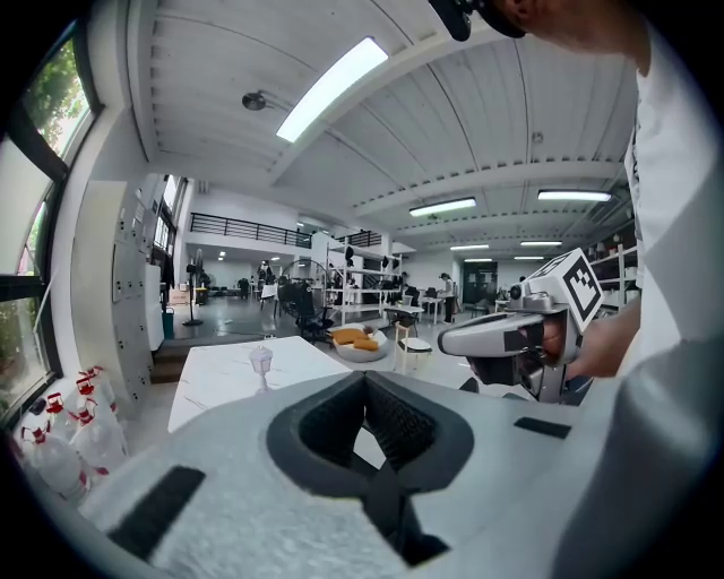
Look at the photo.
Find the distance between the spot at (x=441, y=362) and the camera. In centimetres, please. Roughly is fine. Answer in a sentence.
The estimated depth of the spot at (x=441, y=362) from the camera is 240 cm.
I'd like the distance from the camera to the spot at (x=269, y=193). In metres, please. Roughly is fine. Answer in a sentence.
In this image, the depth of the spot at (x=269, y=193) is roughly 2.52 m.
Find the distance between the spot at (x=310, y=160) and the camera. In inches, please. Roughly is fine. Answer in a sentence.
Relative to the camera, the spot at (x=310, y=160) sits at a depth of 80 in.
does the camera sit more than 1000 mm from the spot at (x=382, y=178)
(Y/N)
Y
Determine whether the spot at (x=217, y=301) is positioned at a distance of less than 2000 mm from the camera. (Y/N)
N
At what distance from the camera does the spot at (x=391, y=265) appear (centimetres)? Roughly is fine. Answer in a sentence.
From the viewpoint of this photo, the spot at (x=391, y=265) is 420 cm away.
